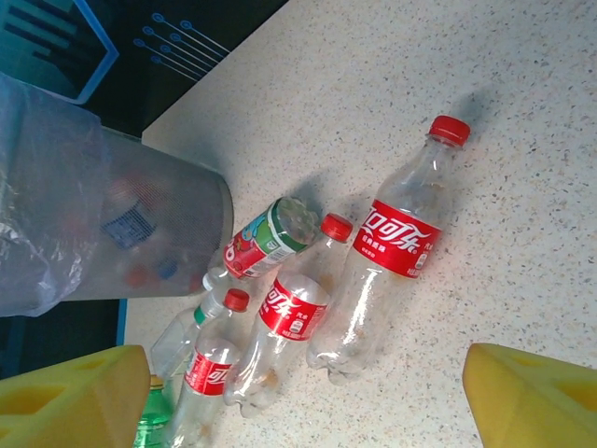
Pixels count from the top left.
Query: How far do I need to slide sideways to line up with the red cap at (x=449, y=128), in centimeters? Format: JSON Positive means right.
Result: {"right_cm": 11.4}
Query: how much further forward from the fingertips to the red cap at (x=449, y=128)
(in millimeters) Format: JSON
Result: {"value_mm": 222}
